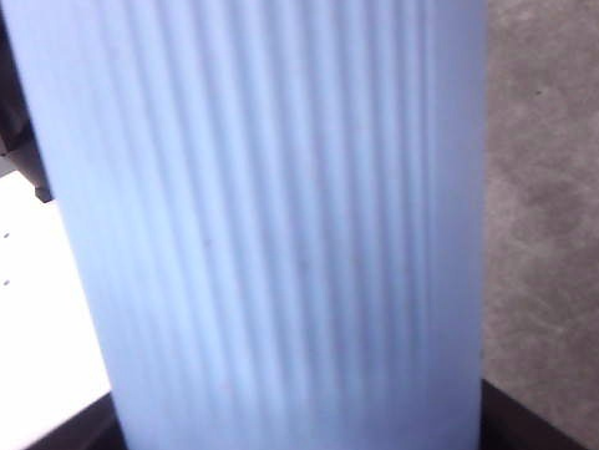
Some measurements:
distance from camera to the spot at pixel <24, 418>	362 millimeters
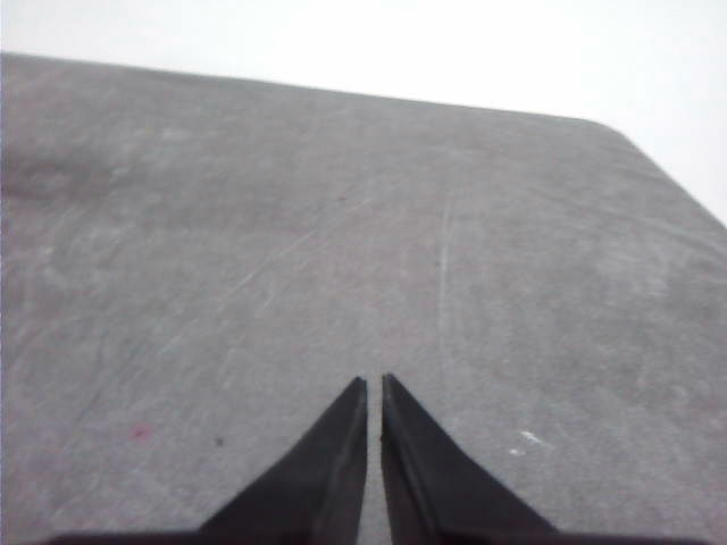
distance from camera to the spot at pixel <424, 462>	84 millimeters
